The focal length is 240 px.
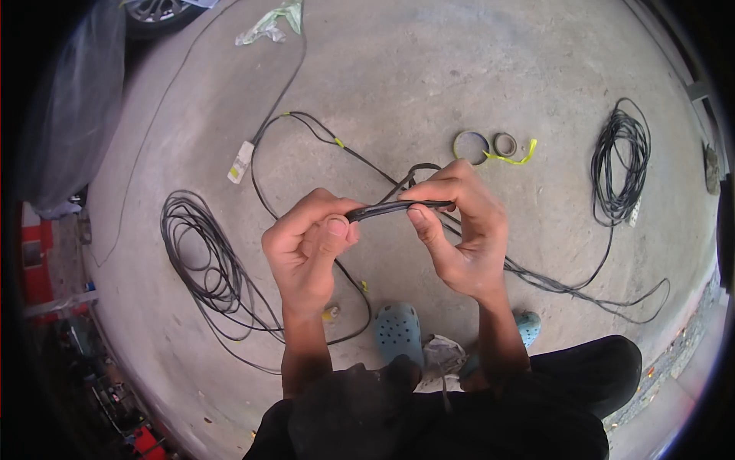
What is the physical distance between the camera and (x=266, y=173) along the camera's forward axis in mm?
538

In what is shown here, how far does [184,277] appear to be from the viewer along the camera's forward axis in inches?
25.89

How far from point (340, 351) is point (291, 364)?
348mm

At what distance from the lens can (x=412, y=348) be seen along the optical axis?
1.686 feet

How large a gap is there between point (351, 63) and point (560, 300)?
0.832 meters

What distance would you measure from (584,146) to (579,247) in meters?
0.266

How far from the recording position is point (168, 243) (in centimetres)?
63.0

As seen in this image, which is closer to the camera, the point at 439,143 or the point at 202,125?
the point at 439,143

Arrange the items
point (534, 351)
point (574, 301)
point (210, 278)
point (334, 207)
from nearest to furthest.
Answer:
1. point (334, 207)
2. point (574, 301)
3. point (534, 351)
4. point (210, 278)

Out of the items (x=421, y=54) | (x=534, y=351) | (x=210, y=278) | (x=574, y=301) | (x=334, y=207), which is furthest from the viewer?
(x=210, y=278)

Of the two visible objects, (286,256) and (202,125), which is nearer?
(286,256)

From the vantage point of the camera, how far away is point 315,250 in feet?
0.565

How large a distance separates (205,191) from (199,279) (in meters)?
0.297

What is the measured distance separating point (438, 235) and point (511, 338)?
0.663 feet

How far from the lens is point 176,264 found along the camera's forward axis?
2.135 ft

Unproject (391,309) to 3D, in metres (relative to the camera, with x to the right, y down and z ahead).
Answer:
(0.041, 0.168, 0.518)

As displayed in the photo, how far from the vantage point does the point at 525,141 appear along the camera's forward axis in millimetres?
430

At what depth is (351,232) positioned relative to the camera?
189mm

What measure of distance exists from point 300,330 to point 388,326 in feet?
1.086

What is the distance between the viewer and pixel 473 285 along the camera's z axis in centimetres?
19.1

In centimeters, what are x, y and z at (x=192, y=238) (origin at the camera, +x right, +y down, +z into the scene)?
(-59.9, 1.1, 61.0)

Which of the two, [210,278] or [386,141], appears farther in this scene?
[210,278]

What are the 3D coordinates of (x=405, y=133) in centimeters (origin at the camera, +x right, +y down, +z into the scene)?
(6.8, -22.1, 48.1)
